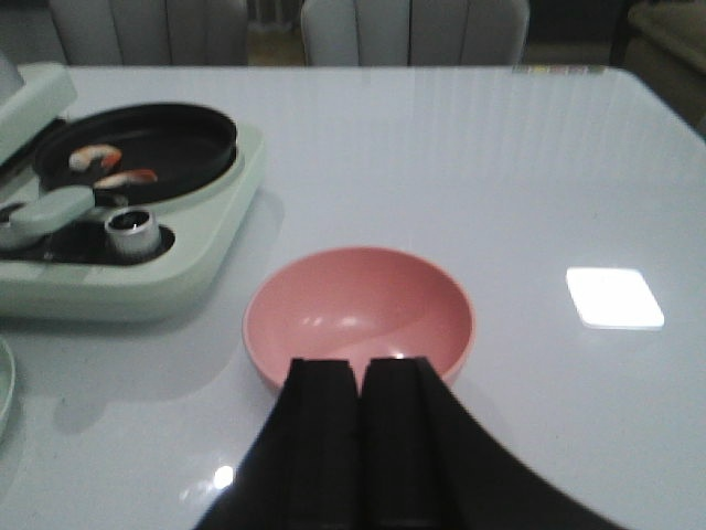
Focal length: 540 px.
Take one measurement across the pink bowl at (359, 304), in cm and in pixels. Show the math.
Actual size ≈ 13.6 cm
Edges: (243, 319), (473, 313)
Size in the image = √((473 - 243)² + (319 - 313)²) = 230 px
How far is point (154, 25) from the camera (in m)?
1.412
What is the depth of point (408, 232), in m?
0.500
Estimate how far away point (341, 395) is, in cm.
9.4
